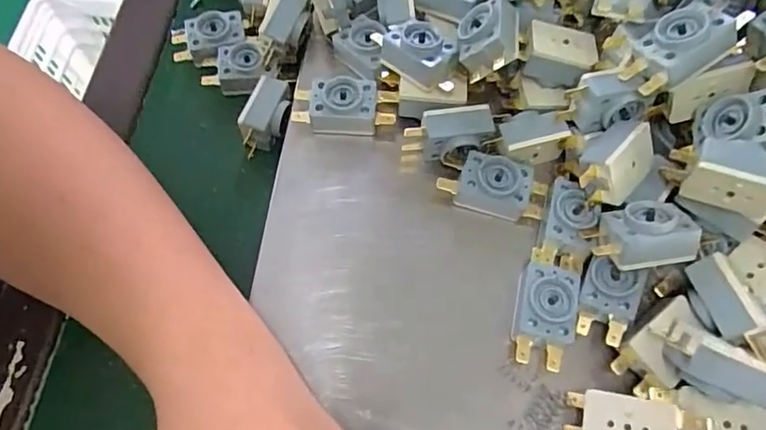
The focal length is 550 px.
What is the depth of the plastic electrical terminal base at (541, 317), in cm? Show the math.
Endpoints: (543, 247), (523, 364)
Physical size ≈ 5.8 cm
Size in pixels = √((543 - 523)² + (364 - 247)²) = 119 px
Distance from the camera = focal length · physical size / size in pixels = 550 · 5.8 / 119 = 26.8 cm
